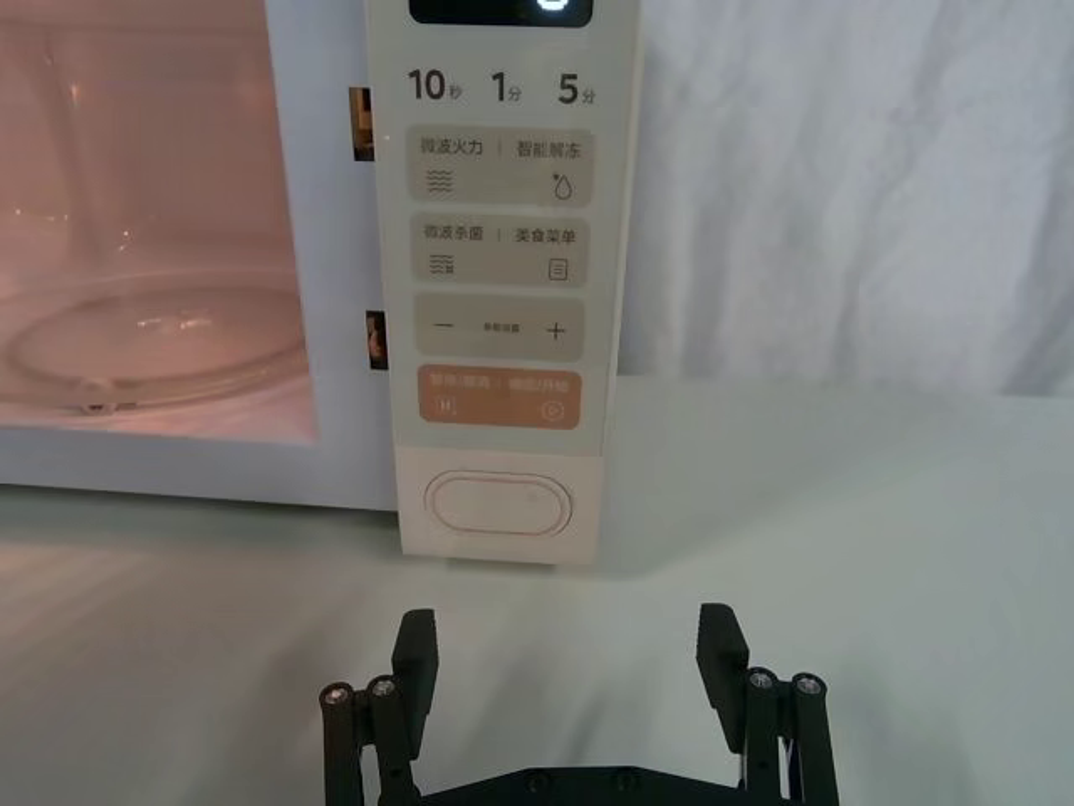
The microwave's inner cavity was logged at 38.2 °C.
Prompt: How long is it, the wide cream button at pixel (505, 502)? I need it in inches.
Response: That's around 2.3 inches.

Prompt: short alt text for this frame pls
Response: Gripper facing an open microwave's control panel

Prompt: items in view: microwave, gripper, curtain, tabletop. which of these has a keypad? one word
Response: Microwave

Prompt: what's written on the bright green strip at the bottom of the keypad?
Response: There's no green strip there; the one at the bottom of the keypad is orange, with faint Chinese text and icons.

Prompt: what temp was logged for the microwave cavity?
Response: The microwave cavity was logged at 38.2 °C.

